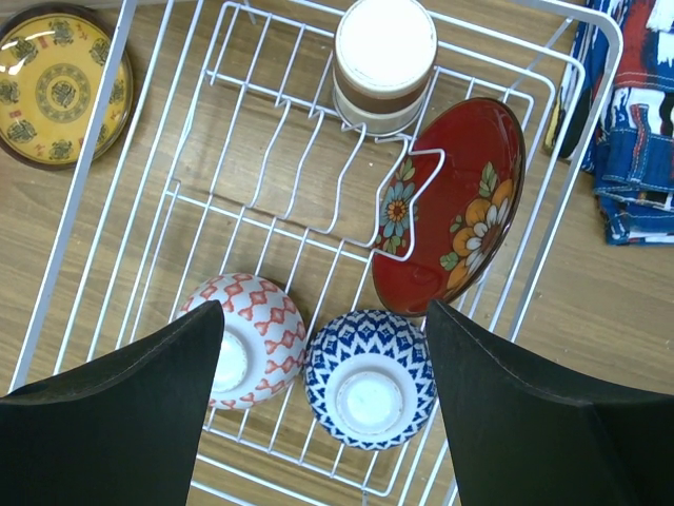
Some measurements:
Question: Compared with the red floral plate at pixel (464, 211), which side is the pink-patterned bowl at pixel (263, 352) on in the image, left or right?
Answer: left

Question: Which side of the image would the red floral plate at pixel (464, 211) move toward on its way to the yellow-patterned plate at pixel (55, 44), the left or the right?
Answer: left

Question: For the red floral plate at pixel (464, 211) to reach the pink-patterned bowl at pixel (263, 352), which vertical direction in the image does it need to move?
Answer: down

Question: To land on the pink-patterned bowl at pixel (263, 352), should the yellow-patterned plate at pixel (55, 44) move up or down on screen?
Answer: down

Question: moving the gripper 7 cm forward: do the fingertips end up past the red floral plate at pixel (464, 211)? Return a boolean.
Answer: false

